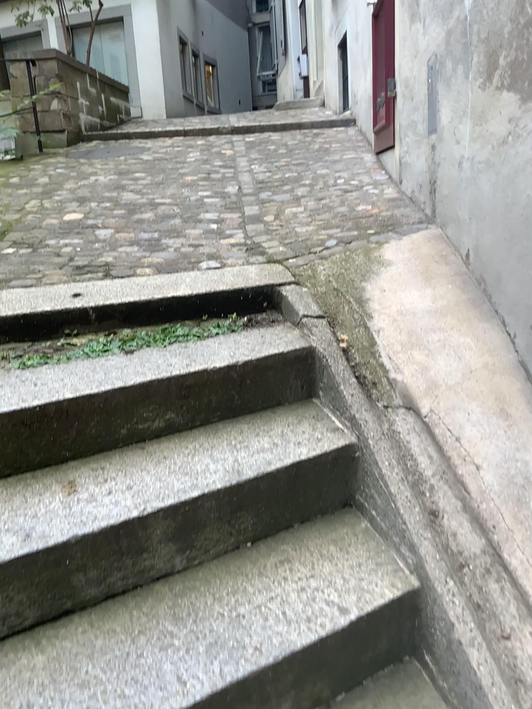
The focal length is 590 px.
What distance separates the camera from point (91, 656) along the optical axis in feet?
3.56

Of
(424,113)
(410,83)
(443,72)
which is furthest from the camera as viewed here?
(410,83)

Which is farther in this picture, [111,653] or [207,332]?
[207,332]

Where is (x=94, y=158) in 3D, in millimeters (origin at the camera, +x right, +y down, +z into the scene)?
(-1406, -1557, 4855)

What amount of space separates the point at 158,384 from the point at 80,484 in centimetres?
34

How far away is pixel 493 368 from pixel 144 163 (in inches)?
142

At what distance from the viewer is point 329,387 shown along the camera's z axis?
171 cm

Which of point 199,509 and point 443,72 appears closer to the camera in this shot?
point 199,509

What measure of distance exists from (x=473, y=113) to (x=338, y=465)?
4.16 ft

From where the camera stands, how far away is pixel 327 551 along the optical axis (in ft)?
4.46

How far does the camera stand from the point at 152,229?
288 cm

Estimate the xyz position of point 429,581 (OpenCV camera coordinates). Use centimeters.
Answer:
(34, 49, 122)

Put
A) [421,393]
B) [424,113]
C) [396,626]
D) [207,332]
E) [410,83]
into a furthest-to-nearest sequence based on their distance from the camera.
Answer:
[410,83] → [424,113] → [207,332] → [421,393] → [396,626]

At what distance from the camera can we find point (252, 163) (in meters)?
4.27

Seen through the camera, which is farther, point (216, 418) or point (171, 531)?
point (216, 418)

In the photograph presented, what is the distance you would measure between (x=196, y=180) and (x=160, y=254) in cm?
154

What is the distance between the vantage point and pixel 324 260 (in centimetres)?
236

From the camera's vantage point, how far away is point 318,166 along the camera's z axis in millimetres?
3996

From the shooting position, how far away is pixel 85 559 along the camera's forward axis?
121 centimetres

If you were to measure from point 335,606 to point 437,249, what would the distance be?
1524 mm

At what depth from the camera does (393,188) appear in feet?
10.8

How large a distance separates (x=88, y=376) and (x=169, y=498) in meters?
0.43

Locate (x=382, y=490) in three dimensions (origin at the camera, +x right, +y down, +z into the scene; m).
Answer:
(0.28, 0.34, 1.39)
